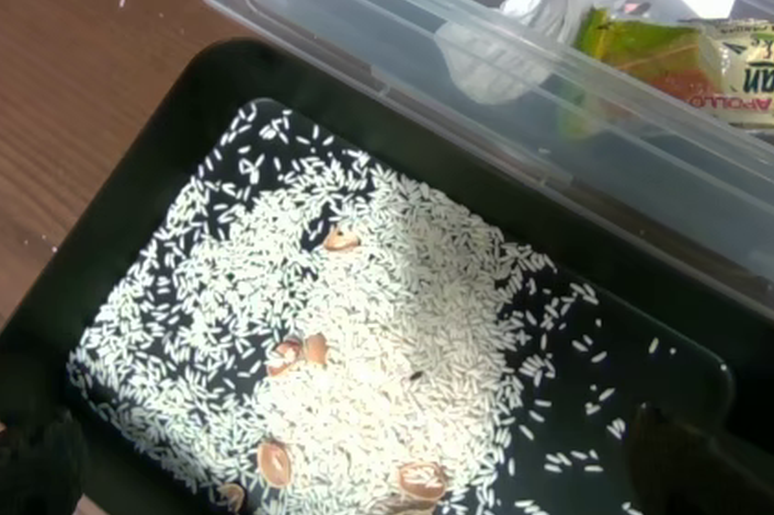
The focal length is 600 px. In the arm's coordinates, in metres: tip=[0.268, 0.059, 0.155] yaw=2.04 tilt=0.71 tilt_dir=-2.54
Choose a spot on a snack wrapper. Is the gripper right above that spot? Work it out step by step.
Snack wrapper: at (751, 74)
Going straight down, the gripper lands at: (389, 400)
Error right in the picture ≈ 0.155 m
Error up in the picture ≈ 0.133 m
Picture right, in the arm's axes = (cos(yaw), sin(yaw)) = (cos(2.04), sin(2.04)) = (-0.452, 0.892)
Picture up, in the arm's axes = (-sin(yaw), cos(yaw)) = (-0.892, -0.452)
Move = error right * picture right + error up * picture up = 0.155 * (-0.452, 0.892) + 0.133 * (-0.892, -0.452) = (-0.189, 0.078) m
Goal = tip + move = (0.268, 0.059) + (-0.189, 0.078) = (0.079, 0.137) m
Distance to move = sqrt((-0.189)^2 + 0.078^2) = 0.204 m
Lined up (within 0.02 m)? 0.204 >= 0.02, so no
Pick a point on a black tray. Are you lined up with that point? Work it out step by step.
Black tray: at (107, 205)
Going straight down, the gripper lands at: (389, 400)
Error right in the picture ≈ -0.118 m
Error up in the picture ≈ 0.079 m
Picture right, in the arm's axes = (cos(yaw), sin(yaw)) = (cos(2.04), sin(2.04)) = (-0.452, 0.892)
Picture up, in the arm's axes = (-sin(yaw), cos(yaw)) = (-0.892, -0.452)
Move = error right * picture right + error up * picture up = -0.118 * (-0.452, 0.892) + 0.079 * (-0.892, -0.452) = (-0.017, -0.141) m
Goal = tip + move = (0.268, 0.059) + (-0.017, -0.141) = (0.251, -0.082) m
Distance to move = sqrt((-0.017)^2 + (-0.141)^2) = 0.142 m
Lined up (within 0.02 m)? 0.142 >= 0.02, so no
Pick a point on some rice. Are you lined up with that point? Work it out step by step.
Rice: at (383, 315)
Going straight down, the gripper lands at: (389, 400)
Error right in the picture ≈ -0.002 m
Error up in the picture ≈ 0.035 m
Picture right, in the arm's axes = (cos(yaw), sin(yaw)) = (cos(2.04), sin(2.04)) = (-0.452, 0.892)
Picture up, in the arm's axes = (-sin(yaw), cos(yaw)) = (-0.892, -0.452)
Move = error right * picture right + error up * picture up = -0.002 * (-0.452, 0.892) + 0.035 * (-0.892, -0.452) = (-0.030, -0.018) m
Goal = tip + move = (0.268, 0.059) + (-0.030, -0.018) = (0.238, 0.041) m
Distance to move = sqrt((-0.030)^2 + (-0.018)^2) = 0.035 m
Lined up (within 0.02 m)? 0.035 >= 0.02, so no
